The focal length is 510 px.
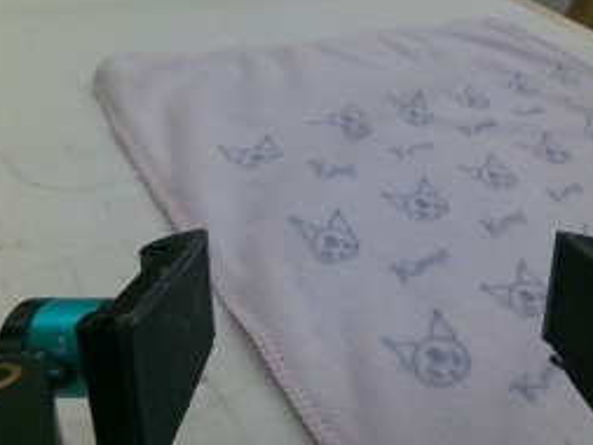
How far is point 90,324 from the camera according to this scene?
0.069 m

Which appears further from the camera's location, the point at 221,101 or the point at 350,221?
the point at 221,101

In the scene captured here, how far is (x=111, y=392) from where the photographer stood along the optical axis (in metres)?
0.069

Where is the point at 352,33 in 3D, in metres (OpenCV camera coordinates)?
(0.041, -0.134, 0.365)

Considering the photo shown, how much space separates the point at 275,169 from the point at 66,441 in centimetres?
13.8

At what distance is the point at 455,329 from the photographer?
181 millimetres

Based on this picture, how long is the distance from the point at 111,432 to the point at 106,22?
299 mm

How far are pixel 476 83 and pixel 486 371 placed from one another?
9.09 inches

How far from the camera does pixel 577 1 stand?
2.503 meters

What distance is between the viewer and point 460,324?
182 millimetres

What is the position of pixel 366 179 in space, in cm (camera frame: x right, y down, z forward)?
(3.3, -2.0, 23.9)

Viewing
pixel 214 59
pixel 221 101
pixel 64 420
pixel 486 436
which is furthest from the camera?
pixel 214 59

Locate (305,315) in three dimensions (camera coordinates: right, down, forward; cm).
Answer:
(0.3, 3.2, 17.5)

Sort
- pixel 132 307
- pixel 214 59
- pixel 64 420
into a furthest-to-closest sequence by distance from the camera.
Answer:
pixel 214 59 → pixel 64 420 → pixel 132 307

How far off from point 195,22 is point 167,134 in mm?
130

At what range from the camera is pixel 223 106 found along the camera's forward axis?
0.265 metres

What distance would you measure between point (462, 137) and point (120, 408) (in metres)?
0.255

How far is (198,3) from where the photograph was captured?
357 mm

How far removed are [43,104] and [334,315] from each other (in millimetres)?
169

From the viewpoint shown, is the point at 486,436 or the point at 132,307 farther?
the point at 486,436

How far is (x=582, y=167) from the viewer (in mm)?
281

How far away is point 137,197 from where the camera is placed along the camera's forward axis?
205mm

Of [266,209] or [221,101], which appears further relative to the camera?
[221,101]
